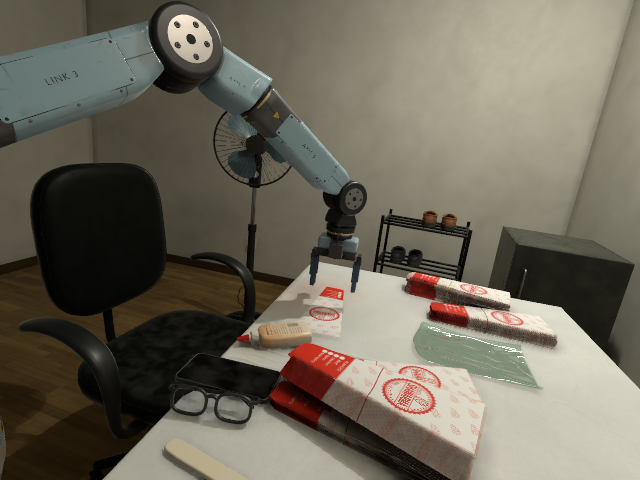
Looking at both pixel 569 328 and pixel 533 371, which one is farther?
pixel 569 328

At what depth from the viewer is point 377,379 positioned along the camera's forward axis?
0.53 metres

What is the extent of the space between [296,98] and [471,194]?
1.37 metres

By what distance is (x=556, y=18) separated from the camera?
81.39 inches

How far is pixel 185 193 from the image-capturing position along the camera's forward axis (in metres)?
2.92

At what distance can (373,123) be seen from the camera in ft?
8.02

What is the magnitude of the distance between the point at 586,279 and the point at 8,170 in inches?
134.45

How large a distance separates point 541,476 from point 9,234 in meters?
3.22

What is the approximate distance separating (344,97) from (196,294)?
67.47 inches

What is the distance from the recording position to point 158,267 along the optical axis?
4.180 feet

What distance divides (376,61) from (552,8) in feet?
3.34

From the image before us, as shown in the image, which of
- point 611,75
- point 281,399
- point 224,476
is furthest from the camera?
point 611,75

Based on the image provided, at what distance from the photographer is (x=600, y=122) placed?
210.0 cm

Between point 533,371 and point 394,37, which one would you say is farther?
point 394,37

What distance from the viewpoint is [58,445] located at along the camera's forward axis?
1.26 meters

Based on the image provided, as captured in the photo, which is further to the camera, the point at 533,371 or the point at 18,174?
the point at 18,174

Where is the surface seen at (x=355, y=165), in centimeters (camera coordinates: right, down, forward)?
(25.0, -52.6, 253.6)

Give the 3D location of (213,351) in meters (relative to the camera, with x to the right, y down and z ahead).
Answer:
(-0.332, 0.348, 1.120)

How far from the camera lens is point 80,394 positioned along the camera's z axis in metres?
1.50

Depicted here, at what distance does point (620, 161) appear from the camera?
5.997 ft

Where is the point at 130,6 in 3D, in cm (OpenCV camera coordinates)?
(-141.7, -174.6, 268.8)

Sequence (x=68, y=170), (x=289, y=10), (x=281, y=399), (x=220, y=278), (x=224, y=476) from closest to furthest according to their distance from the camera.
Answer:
(x=224, y=476) → (x=281, y=399) → (x=68, y=170) → (x=289, y=10) → (x=220, y=278)

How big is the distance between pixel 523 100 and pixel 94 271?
2414mm
